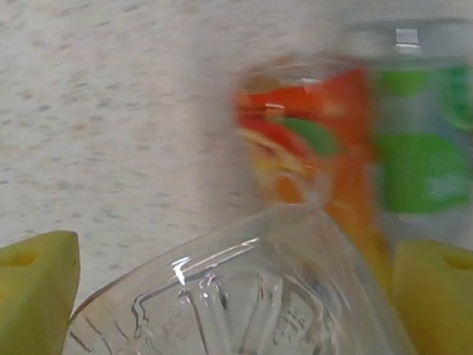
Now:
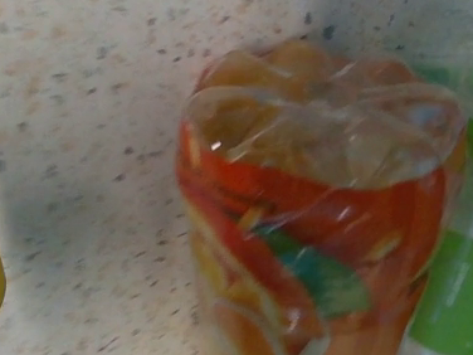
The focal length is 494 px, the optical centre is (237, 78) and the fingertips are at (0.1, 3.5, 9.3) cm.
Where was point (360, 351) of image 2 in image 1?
[346, 180]
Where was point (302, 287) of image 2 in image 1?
[305, 142]
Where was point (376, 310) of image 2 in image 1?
[344, 150]
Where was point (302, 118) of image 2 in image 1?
[283, 70]
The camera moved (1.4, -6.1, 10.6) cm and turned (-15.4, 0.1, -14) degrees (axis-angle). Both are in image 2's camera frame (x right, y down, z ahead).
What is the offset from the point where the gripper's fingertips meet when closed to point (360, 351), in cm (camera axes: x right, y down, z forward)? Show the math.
Match in image 1: (346, 180)
Lens distortion: small
Corrected for the turn = (346, 180) rotated by (15.4, -0.1, 14) degrees = (331, 70)
Parallax in y = 70 - 351 = -281 px
Pixels from centre = 70 - 78 = -8 px
Depth = (focal length * move down - pixels from centre * move ahead) / parallax = (494 * (-6.1) - (-8) * 10.6) / (-281) = (-3013.4 - (-84.8)) / (-281) = -2928.6 / (-281) = 10.4 cm
Right of the camera = (x - centre x) * depth / focal length = (360 - 237) * 10.4 / 494 = 2.6 cm
Down from the camera = (y - centre y) * depth / focal length = (351 - 78) * 10.4 / 494 = 5.7 cm
From the fingertips = (right, down, depth) - fingertips = (2.6, 5.7, 10.4) - (0.1, 3.5, 9.3) = (2.5, 2.2, 1.1) cm
Between the fingers? no
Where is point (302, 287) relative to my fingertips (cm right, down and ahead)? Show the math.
Match in image 1: (305, 142)
Lens distortion: small
Corrected for the turn = (305, 142) rotated by (15.4, -0.1, 14) degrees = (303, 24)
Parallax in y = 24 - 287 = -263 px
Pixels from centre = 24 - 78 = -54 px
Depth = (focal length * move down - pixels from centre * move ahead) / parallax = (494 * (-6.1) - (-54) * 10.6) / (-263) = (-3013.4 - (-572.4)) / (-263) = -2441 / (-263) = 9.3 cm
Right of the camera = (x - centre x) * depth / focal length = (302 - 237) * 9.3 / 494 = 1.2 cm
Down from the camera = (y - centre y) * depth / focal length = (287 - 78) * 9.3 / 494 = 3.9 cm
From the fingertips = (right, down, depth) - fingertips = (1.2, 3.9, 9.3) - (0.1, 3.5, 9.3) = (1.1, 0.4, 0.0) cm
Between the fingers? yes
